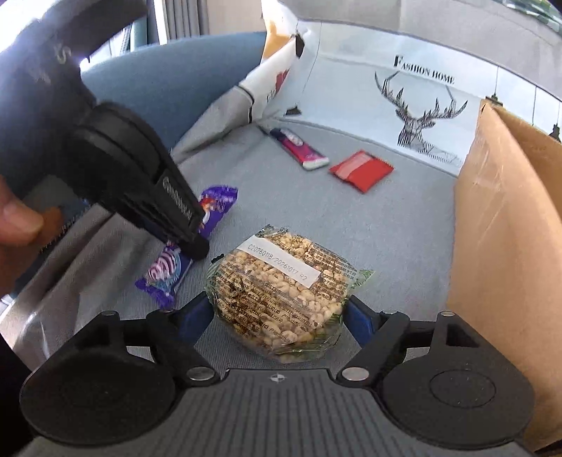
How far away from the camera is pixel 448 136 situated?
15.18 inches

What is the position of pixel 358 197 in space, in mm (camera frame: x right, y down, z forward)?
(89, -43, 282)

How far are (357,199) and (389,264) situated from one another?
0.090 m

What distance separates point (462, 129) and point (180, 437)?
0.553 m

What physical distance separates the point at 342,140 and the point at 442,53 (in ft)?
1.008

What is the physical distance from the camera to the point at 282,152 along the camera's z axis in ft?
1.146

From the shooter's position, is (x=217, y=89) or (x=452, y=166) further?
(x=452, y=166)

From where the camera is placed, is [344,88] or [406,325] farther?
[344,88]

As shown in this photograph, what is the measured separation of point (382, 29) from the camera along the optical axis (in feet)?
1.234

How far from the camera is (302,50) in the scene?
44.1 cm

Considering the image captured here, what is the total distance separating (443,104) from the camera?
38.2 centimetres

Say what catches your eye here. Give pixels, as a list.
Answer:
- clear-wrapped puffed-grain cake (281,291)

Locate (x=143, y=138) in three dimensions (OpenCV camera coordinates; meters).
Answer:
(-0.050, -0.036, 0.084)

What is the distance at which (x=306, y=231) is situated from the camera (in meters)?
0.243

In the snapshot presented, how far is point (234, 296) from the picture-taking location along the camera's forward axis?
0.419 ft

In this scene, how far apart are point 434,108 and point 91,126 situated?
52.8 cm

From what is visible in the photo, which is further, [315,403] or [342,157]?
[342,157]

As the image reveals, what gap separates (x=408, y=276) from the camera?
0.208 m
